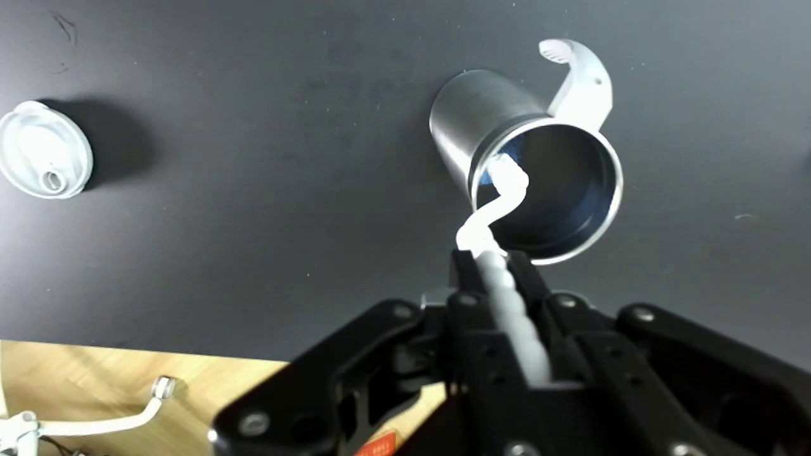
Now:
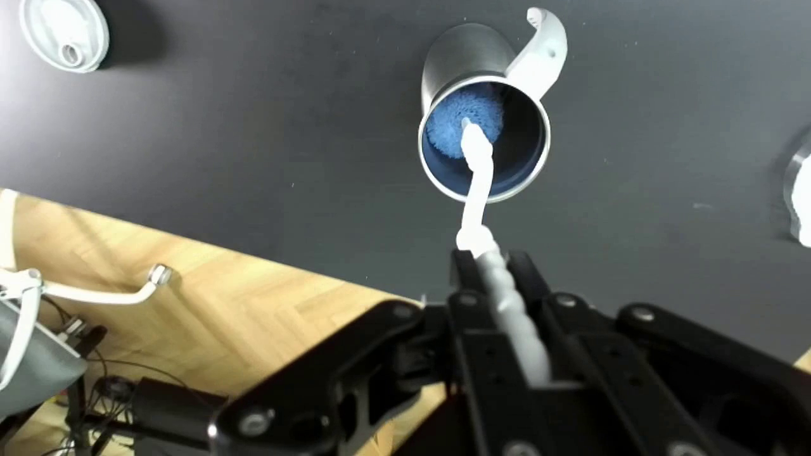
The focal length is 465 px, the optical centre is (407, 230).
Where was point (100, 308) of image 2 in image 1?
[104, 437]
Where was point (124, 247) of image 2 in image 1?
[122, 364]
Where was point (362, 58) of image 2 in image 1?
[363, 130]
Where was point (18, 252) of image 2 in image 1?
[8, 392]
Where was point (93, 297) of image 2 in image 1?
[95, 428]
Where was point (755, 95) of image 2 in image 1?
[773, 95]
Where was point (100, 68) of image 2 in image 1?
[85, 189]
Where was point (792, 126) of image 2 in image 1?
out of view
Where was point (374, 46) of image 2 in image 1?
[375, 115]
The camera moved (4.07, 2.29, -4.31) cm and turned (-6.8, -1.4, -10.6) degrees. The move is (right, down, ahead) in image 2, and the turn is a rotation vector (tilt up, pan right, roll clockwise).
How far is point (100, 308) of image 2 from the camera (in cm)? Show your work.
Same point in image 1: (104, 437)
Lens distortion: small
With the camera's turn undone = (104, 437) rotated by (6.8, 1.4, 10.6) degrees = (104, 317)
Parallax in y = 317 - 308 = 9 px, too small to triangulate
Depth ≈ 170.4 cm
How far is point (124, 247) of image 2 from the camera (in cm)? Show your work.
Same point in image 1: (122, 364)
Lens distortion: small
With the camera's turn undone = (122, 364) rotated by (6.8, 1.4, 10.6) degrees = (129, 254)
Parallax in y = 254 - 247 = 7 px, too small to triangulate
Depth ≈ 156.1 cm
